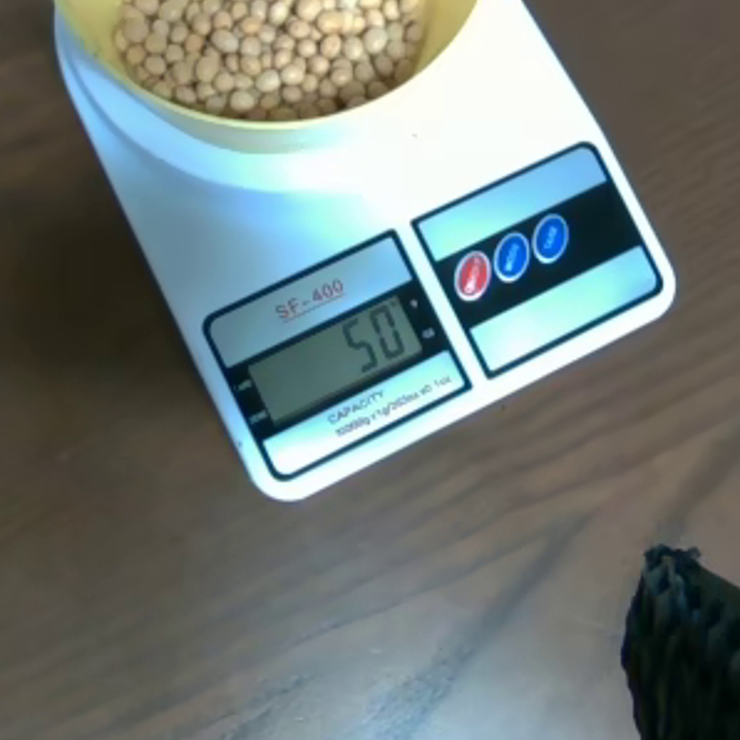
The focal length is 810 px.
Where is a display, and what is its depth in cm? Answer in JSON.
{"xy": [363, 343], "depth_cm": 25.0}
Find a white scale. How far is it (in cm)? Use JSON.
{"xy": [391, 289], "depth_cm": 25.2}
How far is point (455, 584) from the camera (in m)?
0.252
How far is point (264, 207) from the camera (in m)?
0.253
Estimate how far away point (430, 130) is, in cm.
26.1
